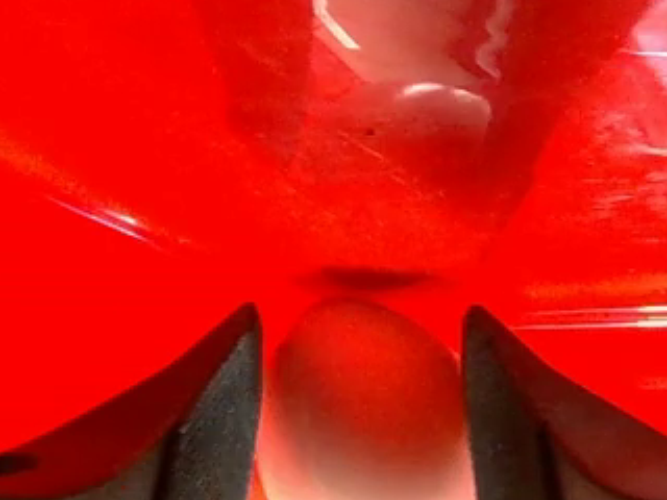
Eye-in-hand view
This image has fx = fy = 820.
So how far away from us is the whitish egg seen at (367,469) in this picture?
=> 14.0 centimetres
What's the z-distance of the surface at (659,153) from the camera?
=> 11.5 centimetres
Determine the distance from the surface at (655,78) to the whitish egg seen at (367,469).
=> 8.0 centimetres
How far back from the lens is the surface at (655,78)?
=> 9.9 centimetres
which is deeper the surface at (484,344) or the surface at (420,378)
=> the surface at (420,378)
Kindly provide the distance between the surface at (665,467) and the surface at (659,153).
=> 5.5 centimetres
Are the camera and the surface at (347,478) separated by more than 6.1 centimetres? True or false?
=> true
